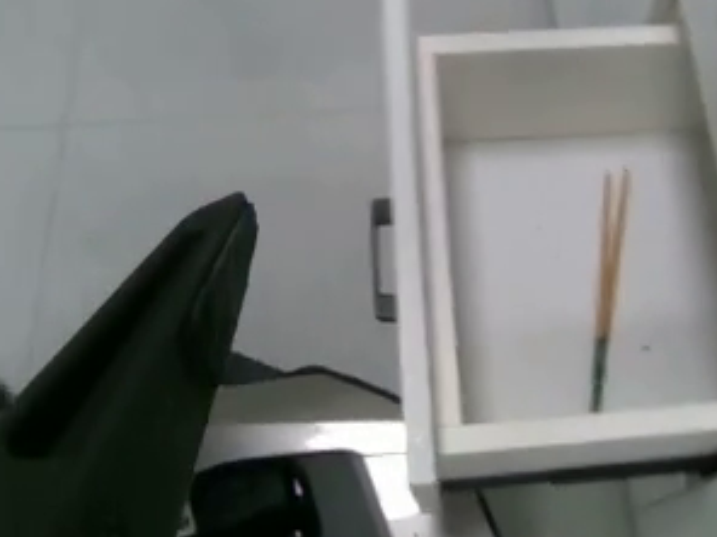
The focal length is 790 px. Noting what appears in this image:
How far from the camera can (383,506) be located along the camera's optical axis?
2.472 feet

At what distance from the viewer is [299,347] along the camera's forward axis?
3.511 ft

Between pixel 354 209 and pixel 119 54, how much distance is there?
1.565ft

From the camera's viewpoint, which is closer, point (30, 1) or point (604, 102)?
point (604, 102)

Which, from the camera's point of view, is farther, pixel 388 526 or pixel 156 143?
pixel 156 143

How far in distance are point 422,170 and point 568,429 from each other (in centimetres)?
21.3

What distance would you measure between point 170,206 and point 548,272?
0.668m

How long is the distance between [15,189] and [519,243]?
84.8 cm

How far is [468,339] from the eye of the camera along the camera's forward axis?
0.672m

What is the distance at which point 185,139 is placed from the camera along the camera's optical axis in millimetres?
1218

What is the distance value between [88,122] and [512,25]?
65.7 centimetres

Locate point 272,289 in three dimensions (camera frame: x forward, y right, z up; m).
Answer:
(1.107, -0.112, -0.028)

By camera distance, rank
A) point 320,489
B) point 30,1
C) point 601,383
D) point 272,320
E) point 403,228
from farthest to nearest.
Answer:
1. point 30,1
2. point 272,320
3. point 320,489
4. point 601,383
5. point 403,228

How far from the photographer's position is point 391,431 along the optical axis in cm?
79.0

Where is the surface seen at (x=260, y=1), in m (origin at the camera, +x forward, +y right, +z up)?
(1.281, -0.152, 0.426)

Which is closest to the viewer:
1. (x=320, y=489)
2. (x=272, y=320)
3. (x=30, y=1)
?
(x=320, y=489)

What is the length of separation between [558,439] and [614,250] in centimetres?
23.5

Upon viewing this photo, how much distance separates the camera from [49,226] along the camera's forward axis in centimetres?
121.2

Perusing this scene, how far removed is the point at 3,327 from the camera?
1.169 m

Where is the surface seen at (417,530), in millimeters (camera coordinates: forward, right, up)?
(739, 57, -244)

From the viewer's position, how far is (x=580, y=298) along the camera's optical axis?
2.186 feet

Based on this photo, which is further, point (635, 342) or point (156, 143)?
point (156, 143)

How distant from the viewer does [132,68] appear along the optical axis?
50.49 inches
